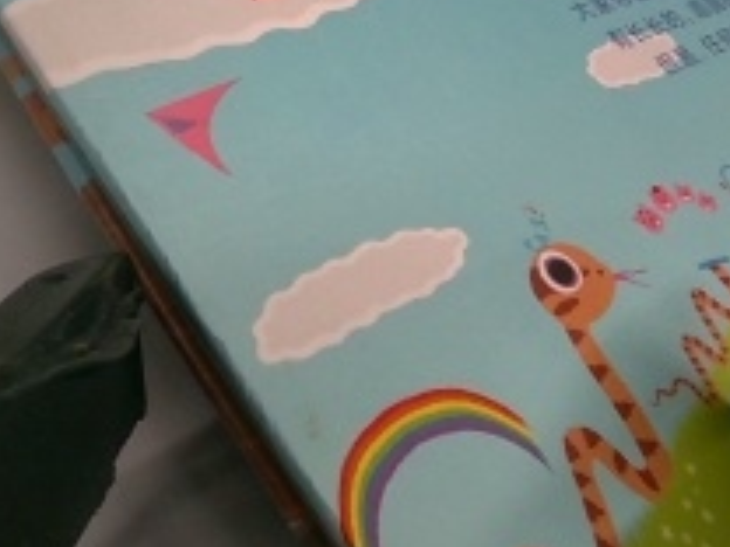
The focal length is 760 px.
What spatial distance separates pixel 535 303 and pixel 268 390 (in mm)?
36

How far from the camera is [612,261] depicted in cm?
10.1

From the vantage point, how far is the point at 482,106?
0.111 metres

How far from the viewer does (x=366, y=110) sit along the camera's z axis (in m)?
0.102

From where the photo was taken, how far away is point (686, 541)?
8.5 cm

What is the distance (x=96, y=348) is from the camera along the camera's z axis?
0.252 ft

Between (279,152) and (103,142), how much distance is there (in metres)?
0.021

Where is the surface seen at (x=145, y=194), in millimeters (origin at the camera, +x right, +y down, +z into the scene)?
(-25, -9, 86)

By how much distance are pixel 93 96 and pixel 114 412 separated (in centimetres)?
3.8

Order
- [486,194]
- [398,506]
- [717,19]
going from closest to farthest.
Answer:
[398,506] < [486,194] < [717,19]

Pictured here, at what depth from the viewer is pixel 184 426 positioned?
0.118m

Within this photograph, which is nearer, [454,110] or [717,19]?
[454,110]

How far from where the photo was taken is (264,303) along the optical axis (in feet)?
0.276

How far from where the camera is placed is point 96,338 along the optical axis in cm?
7.9

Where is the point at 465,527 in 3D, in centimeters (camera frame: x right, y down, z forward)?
(1.0, 2.6, 7.8)

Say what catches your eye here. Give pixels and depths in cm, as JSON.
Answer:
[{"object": "book", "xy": [468, 110], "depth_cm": 10.9}]

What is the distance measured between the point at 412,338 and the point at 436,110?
0.036m
